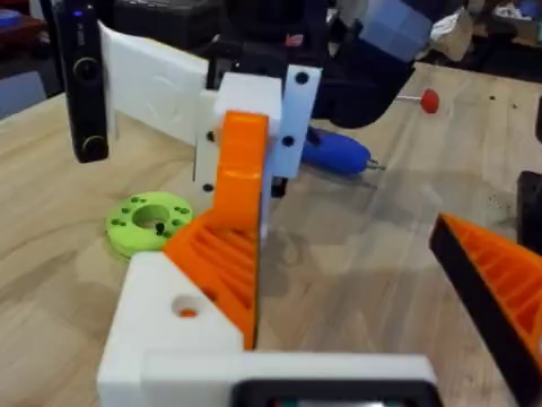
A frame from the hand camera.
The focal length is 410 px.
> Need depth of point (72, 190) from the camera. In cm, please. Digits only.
47
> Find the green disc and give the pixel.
(150, 218)
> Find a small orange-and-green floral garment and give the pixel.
not visible
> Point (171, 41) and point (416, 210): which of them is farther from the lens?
point (171, 41)
